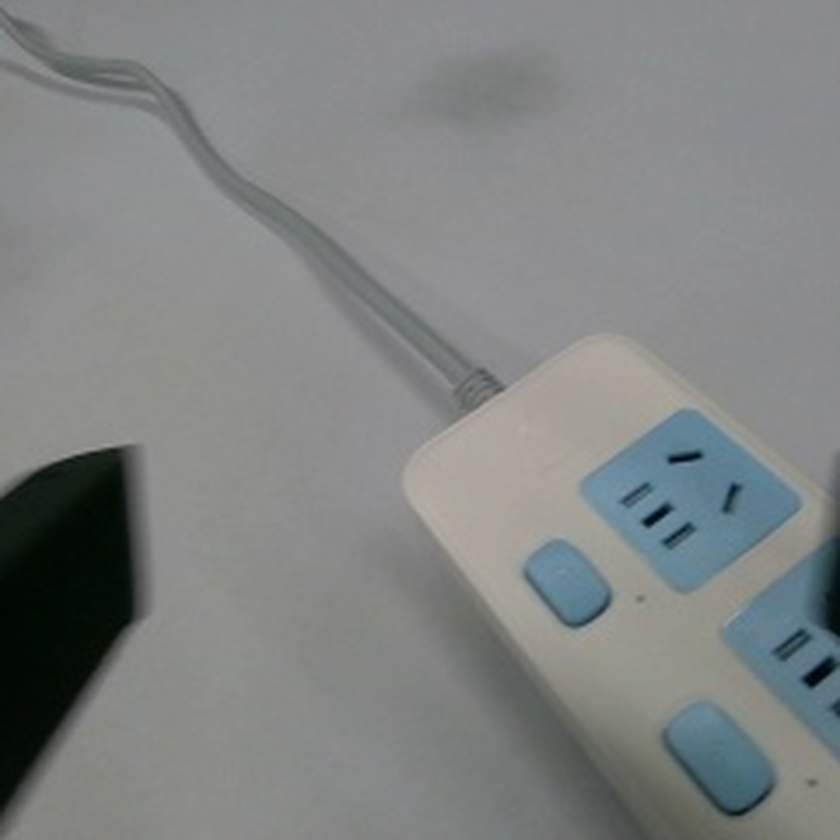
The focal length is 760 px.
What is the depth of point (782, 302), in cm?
21.9
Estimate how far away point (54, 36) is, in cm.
45.2
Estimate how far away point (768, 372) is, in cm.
20.8
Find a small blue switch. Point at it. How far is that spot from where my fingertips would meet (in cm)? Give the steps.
Where the fingertips would meet: at (461, 464), depth ≈ 11.2 cm
Small blue switch: at (568, 586), depth ≈ 15.8 cm
Ahead = object depth - fingertip depth = 15.8 - 11.2 = 4.6 cm
Right of the fingertips ≈ 2.6 cm
Down from the fingertips ≈ 2.8 cm
Distance = sqrt(ahead^2 + right^2 + down^2) = sqrt(4.6^2 + 2.6^2 + 2.8^2) = 6.0 cm
